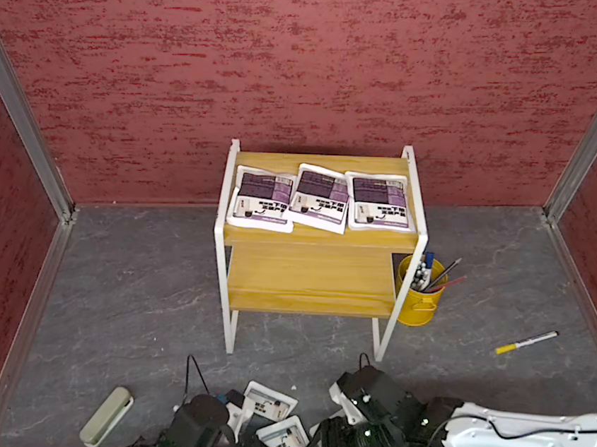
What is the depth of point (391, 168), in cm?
82.2
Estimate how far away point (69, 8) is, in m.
0.900
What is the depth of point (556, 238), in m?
1.244
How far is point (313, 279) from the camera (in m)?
0.898
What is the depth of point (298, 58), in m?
0.970
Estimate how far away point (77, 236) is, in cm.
119.0
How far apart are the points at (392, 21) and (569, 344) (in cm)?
70.5
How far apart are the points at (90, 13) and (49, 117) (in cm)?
27.3
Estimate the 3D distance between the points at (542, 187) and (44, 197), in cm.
118.3
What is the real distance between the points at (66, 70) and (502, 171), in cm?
96.7
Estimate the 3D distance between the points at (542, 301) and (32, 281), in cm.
110.9
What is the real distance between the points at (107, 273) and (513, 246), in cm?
91.4
